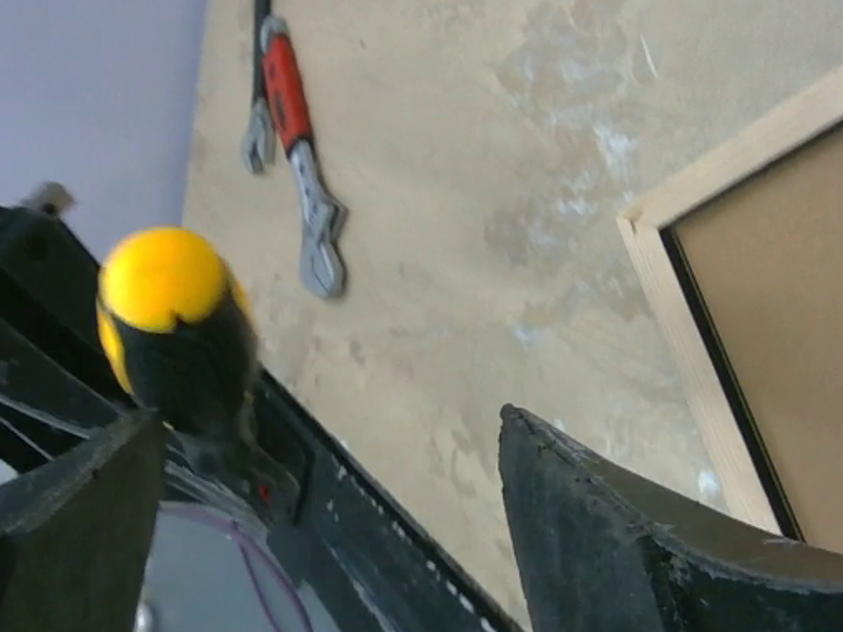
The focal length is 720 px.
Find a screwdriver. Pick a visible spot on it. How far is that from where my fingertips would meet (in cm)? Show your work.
Where the fingertips would meet: at (332, 424), depth: about 14.8 cm
Screwdriver: at (180, 340), depth: about 12.2 cm
Ahead = object depth - fingertip depth = 12.2 - 14.8 = -2.6 cm
Right of the fingertips: about -2.5 cm
Down from the fingertips: about -1.9 cm
Total distance = sqrt(ahead^2 + right^2 + down^2) = sqrt((-2.6)^2 + (-2.5)^2 + (-1.9)^2) = 4.1 cm
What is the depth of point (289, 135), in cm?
55.6
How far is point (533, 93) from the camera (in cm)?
35.7
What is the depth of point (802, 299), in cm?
23.7
